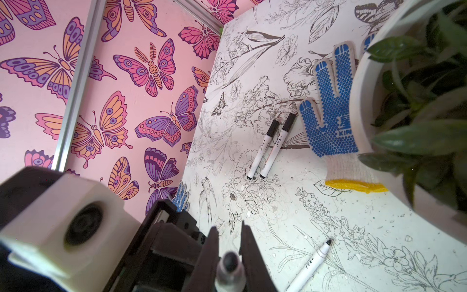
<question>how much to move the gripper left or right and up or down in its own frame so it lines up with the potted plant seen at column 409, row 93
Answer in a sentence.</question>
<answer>The alignment correction needed for the potted plant seen at column 409, row 93 in the end effector's frame is 109 mm to the right and 67 mm up.</answer>
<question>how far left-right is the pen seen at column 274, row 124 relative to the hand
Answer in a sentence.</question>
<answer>The arm's lateral step to align the jaws with the pen seen at column 274, row 124 is 101 mm to the right.</answer>
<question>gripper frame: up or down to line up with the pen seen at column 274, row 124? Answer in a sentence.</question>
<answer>In gripper coordinates, the vertical direction toward the pen seen at column 274, row 124 is down.</answer>
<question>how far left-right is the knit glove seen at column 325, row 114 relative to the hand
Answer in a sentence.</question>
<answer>The arm's lateral step to align the jaws with the knit glove seen at column 325, row 114 is 163 mm to the right.</answer>
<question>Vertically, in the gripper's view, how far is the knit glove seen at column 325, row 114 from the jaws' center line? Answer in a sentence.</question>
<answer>Seen from the wrist camera, the knit glove seen at column 325, row 114 sits off the gripper axis vertically, at 2 mm up.</answer>
